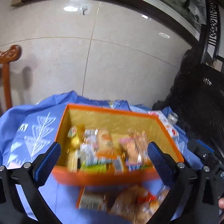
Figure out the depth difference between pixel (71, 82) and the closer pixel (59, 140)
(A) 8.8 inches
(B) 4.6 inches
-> A
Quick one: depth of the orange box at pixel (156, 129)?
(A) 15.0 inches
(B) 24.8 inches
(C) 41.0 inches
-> A
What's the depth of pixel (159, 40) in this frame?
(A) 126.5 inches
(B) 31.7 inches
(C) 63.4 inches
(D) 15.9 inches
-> D
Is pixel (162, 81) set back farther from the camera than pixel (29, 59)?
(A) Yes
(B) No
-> A
